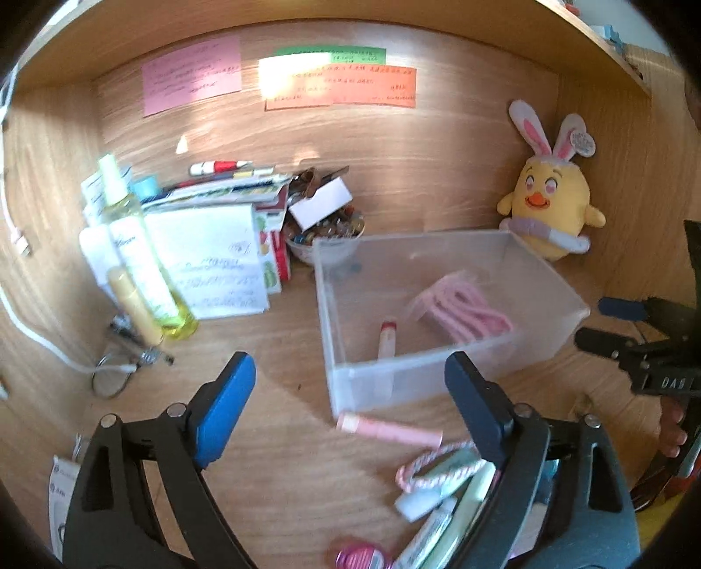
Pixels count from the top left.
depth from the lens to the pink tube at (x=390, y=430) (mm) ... 182
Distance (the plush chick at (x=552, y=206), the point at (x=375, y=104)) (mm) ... 303
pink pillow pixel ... not visible
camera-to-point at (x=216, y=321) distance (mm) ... 289
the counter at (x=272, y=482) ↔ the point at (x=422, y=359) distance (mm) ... 146
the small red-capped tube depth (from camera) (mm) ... 247
